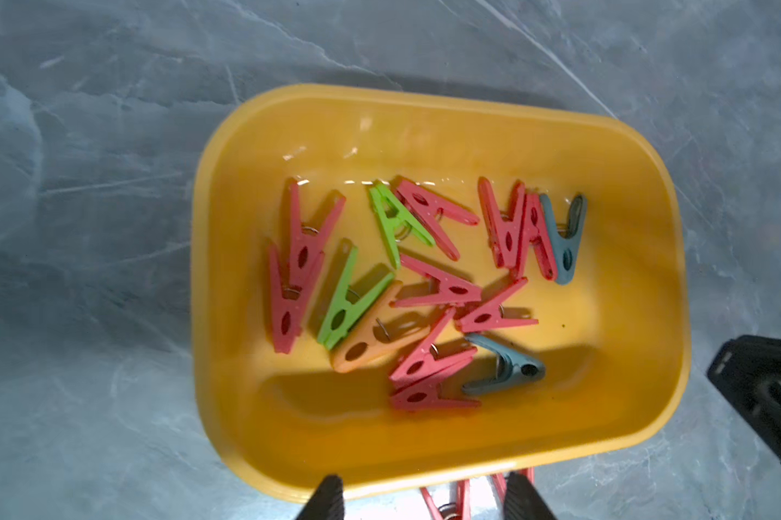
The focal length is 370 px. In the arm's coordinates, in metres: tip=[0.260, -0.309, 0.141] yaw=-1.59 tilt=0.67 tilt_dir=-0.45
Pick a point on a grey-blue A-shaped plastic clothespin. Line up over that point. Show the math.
Grey-blue A-shaped plastic clothespin: pixel (518, 369)
Going straight down, the gripper lands at: (365, 409)
Error right in the image ≈ 0.095 m
Error up in the image ≈ 0.019 m
Image right, in the arm's axes = (cos(yaw), sin(yaw)) = (cos(-1.59), sin(-1.59)) = (-0.019, -1.000)
Image up, in the arm's axes = (-sin(yaw), cos(yaw)) = (1.000, -0.019)
Move = error right * image right + error up * image up = 0.095 * (-0.019, -1.000) + 0.019 * (1.000, -0.019) = (0.017, -0.095) m
Target = tip + move = (0.260, -0.309) + (0.017, -0.095) = (0.277, -0.404) m
Distance to move = sqrt(0.017^2 + (-0.095)^2) = 0.097 m
Lined up already (within 0.02 m)? 0.097 >= 0.02, so no
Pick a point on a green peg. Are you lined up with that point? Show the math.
Green peg: pixel (384, 197)
Going straight down, the gripper lands at: (365, 409)
Error right in the image ≈ 0.009 m
Error up in the image ≈ 0.117 m
Image right, in the arm's axes = (cos(yaw), sin(yaw)) = (cos(-1.59), sin(-1.59)) = (-0.019, -1.000)
Image up, in the arm's axes = (-sin(yaw), cos(yaw)) = (1.000, -0.019)
Move = error right * image right + error up * image up = 0.009 * (-0.019, -1.000) + 0.117 * (1.000, -0.019) = (0.117, -0.011) m
Target = tip + move = (0.260, -0.309) + (0.117, -0.011) = (0.377, -0.320) m
Distance to move = sqrt(0.117^2 + (-0.011)^2) = 0.118 m
Lined up (within 0.02 m)? 0.118 >= 0.02, so no
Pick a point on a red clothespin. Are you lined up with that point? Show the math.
Red clothespin: pixel (420, 199)
Going straight down, the gripper lands at: (365, 409)
Error right in the image ≈ 0.032 m
Error up in the image ≈ 0.118 m
Image right, in the arm's axes = (cos(yaw), sin(yaw)) = (cos(-1.59), sin(-1.59)) = (-0.019, -1.000)
Image up, in the arm's axes = (-sin(yaw), cos(yaw)) = (1.000, -0.019)
Move = error right * image right + error up * image up = 0.032 * (-0.019, -1.000) + 0.118 * (1.000, -0.019) = (0.117, -0.034) m
Target = tip + move = (0.260, -0.309) + (0.117, -0.034) = (0.377, -0.343) m
Distance to move = sqrt(0.117^2 + (-0.034)^2) = 0.122 m
Lined up (within 0.02 m)? 0.122 >= 0.02, so no
